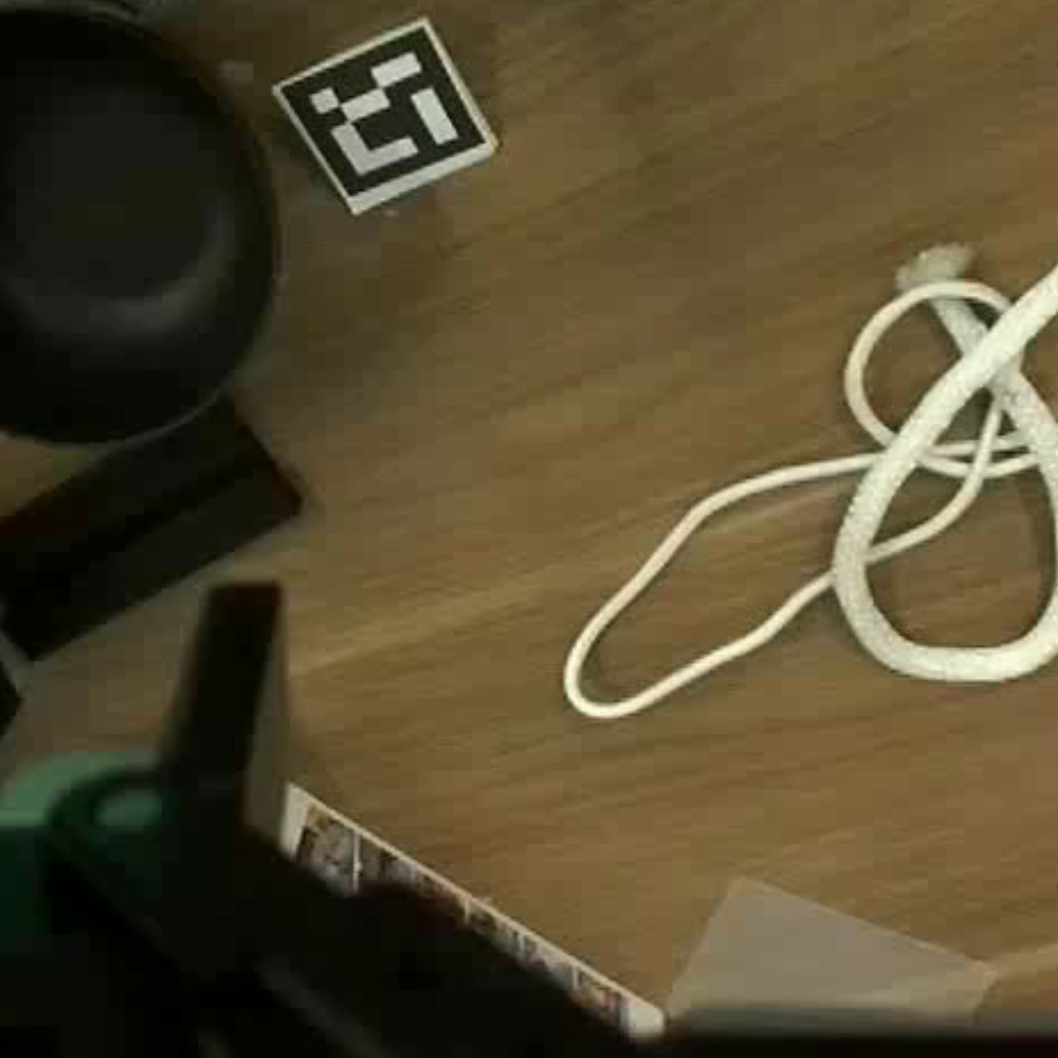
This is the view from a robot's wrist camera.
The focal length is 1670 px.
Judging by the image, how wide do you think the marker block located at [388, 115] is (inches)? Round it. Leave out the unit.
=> 3
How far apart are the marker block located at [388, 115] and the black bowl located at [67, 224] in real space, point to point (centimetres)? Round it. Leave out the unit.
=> 15
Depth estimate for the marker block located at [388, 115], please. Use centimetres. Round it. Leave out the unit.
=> 65
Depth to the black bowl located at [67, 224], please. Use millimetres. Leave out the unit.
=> 700
